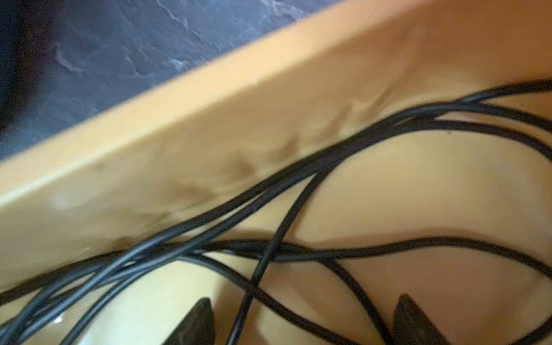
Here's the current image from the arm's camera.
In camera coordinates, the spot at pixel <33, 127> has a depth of 12 centimetres.
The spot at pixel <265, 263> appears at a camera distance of 10 centimetres.
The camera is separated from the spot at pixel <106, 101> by 12 centimetres.
